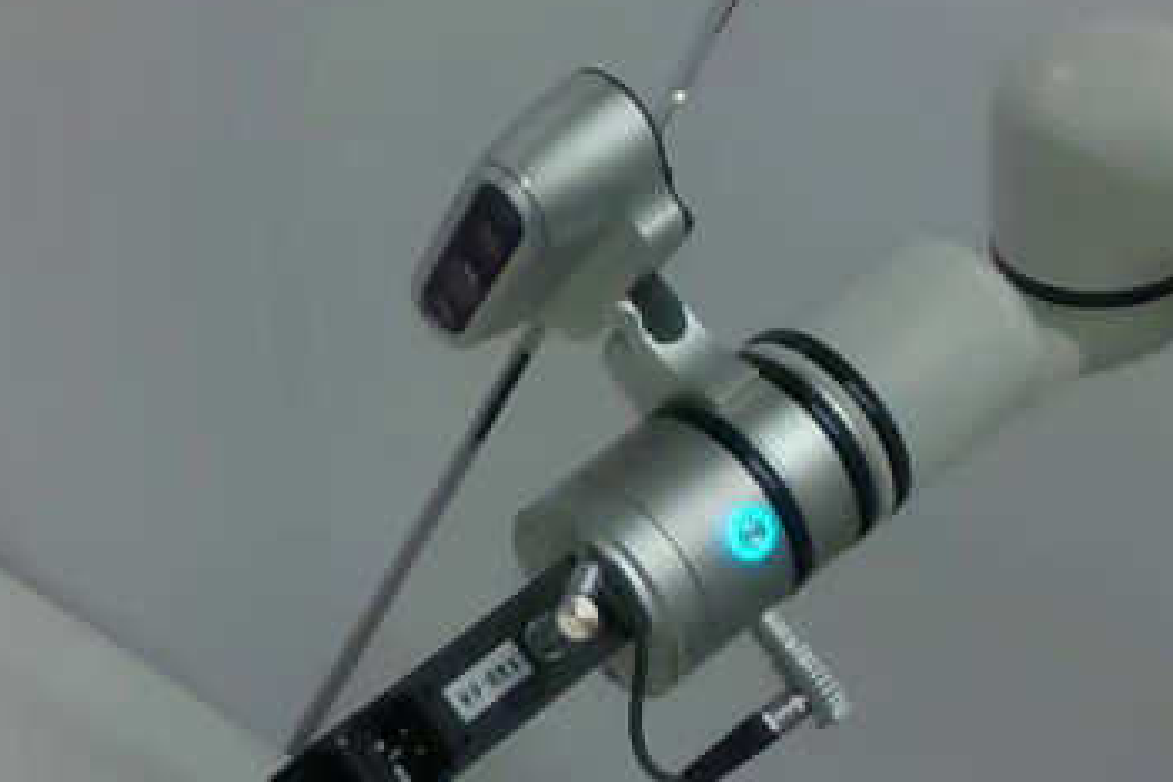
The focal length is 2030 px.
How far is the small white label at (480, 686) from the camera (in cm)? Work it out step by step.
Real span: about 2.1 cm
Opposite edges: (457, 705), (523, 654)
Apparent span = sqrt((523 - 457)^2 + (705 - 654)^2) = 83 px
Distance from the camera = focal length * real span / apparent span = 2030 * 2.1 / 83 = 51.4 cm
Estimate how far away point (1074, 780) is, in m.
0.79
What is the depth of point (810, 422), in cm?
53.4
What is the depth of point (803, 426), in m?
0.53
